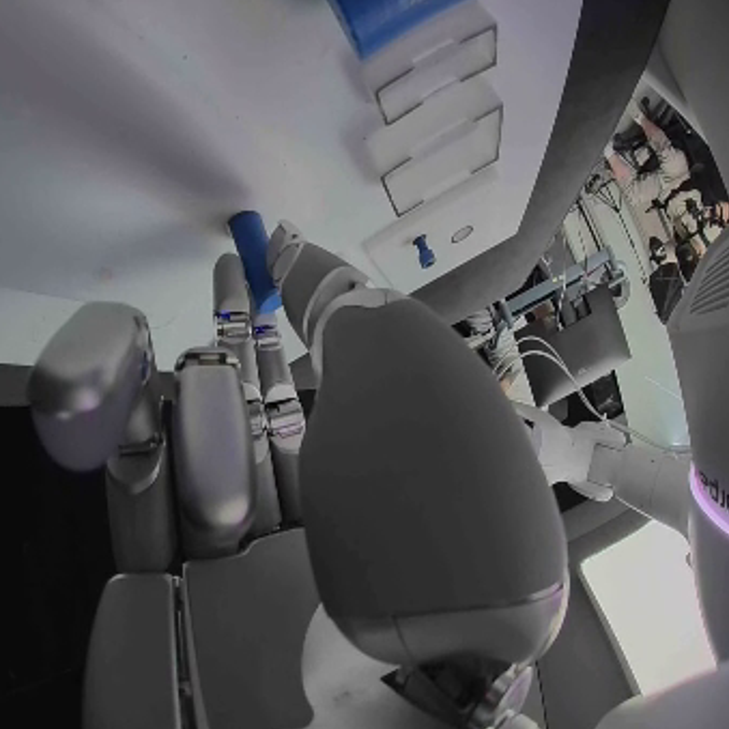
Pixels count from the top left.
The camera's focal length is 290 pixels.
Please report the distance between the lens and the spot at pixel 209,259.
5.9 in
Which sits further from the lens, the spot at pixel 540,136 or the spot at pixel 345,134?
the spot at pixel 540,136
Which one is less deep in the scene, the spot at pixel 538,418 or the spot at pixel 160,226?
the spot at pixel 160,226
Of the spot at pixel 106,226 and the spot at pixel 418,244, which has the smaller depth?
the spot at pixel 106,226
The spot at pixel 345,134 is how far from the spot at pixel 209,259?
3.8 in
